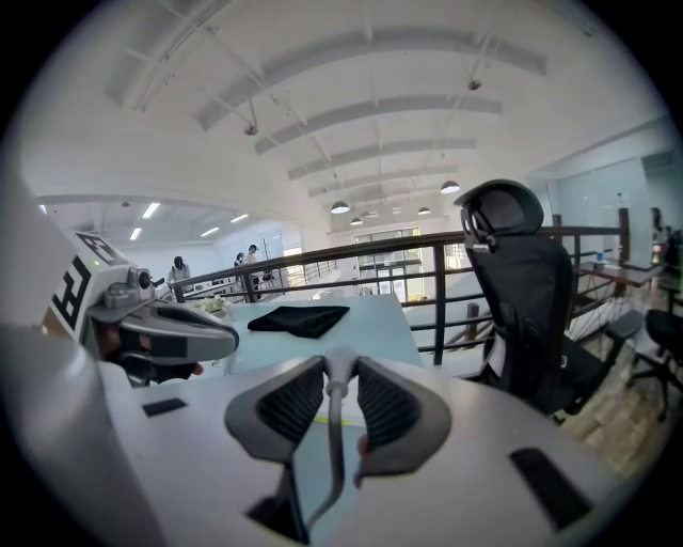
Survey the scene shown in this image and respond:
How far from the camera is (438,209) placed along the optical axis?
5.58 meters

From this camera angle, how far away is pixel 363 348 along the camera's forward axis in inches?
14.25

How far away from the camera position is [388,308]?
589 millimetres

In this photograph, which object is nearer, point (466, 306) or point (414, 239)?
point (414, 239)

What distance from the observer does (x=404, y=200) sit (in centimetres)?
575.1

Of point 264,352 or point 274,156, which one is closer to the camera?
point 264,352

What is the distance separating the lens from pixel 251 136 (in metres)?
2.44

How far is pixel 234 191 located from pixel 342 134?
8.991ft

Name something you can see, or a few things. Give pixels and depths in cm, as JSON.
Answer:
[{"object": "dark railing", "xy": [442, 280], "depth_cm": 87.8}]

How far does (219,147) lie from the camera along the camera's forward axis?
2.25 metres

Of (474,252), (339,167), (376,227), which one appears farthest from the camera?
(376,227)

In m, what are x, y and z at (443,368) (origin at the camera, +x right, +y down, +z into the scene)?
(0.711, 0.671, 0.957)

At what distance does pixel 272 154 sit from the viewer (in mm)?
3178

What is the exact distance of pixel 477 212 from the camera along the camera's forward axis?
38.7cm

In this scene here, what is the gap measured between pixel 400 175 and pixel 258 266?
531.9 centimetres

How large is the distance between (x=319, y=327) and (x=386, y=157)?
5022mm

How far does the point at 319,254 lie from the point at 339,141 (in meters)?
3.85

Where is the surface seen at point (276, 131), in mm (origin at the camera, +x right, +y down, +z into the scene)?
(-1394, -2950, 2542)
